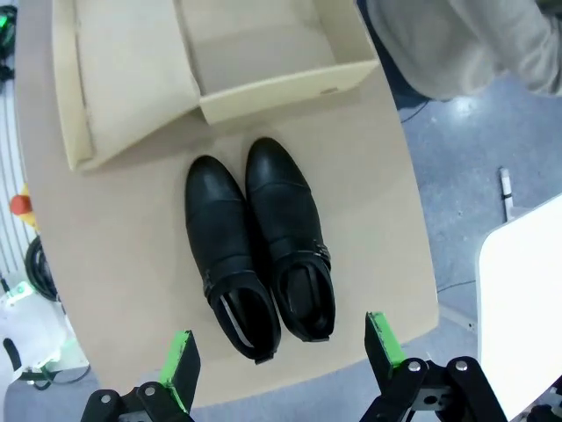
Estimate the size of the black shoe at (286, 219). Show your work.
Real size ≈ 26.1 cm
Edges: (265, 138), (317, 340)
Size in the image = √((317 − 265)² + (340 − 138)²) = 209 px
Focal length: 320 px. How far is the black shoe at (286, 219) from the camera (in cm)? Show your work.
Depth = focal length × real size ÷ size in the image = 320 × 26.1 ÷ 209 = 40.0 cm
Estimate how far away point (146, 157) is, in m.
0.431
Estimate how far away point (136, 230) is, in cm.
44.5
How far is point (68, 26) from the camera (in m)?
0.394
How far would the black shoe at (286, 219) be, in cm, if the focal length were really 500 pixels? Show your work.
Depth = focal length × real size ÷ size in the image = 500 × 26.1 ÷ 209 = 62.4 cm
